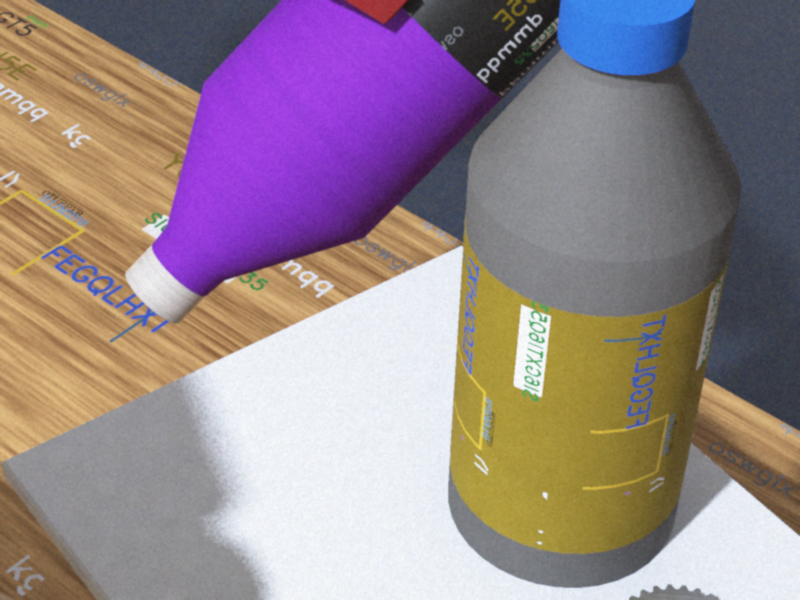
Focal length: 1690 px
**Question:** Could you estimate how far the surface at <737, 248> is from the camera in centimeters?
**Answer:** 210.1 cm

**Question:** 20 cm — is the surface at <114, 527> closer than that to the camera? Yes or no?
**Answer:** no

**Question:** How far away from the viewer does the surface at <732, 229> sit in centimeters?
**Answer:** 41.0 cm

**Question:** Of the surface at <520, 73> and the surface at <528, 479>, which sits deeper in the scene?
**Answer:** the surface at <520, 73>

